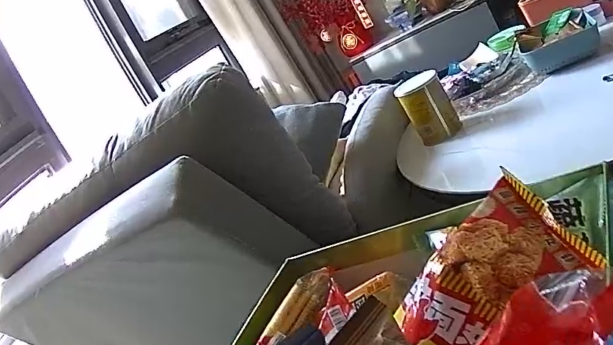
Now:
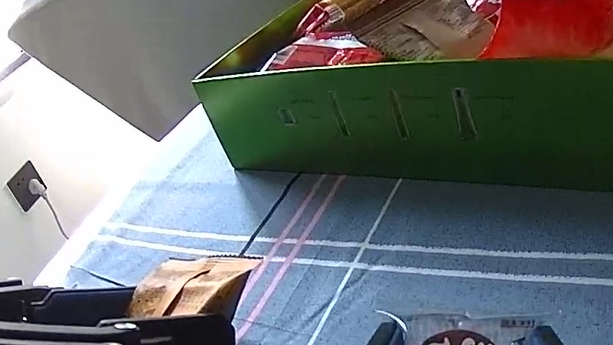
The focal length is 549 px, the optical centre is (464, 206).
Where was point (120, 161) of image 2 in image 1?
out of view
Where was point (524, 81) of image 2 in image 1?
out of view
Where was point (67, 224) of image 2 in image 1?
out of view
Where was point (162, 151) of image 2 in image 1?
out of view
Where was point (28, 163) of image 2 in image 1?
out of view
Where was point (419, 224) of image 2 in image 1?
out of view
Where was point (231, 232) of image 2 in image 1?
out of view
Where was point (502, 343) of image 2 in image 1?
out of view
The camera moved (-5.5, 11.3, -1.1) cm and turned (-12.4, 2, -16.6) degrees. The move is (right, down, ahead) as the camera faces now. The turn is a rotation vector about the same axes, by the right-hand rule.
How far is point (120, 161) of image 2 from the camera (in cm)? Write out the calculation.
Match in image 1: out of view, so can't triangulate
Depth: about 122.2 cm
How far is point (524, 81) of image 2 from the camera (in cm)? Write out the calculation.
Match in image 1: out of view, so can't triangulate
Depth: about 23.0 cm
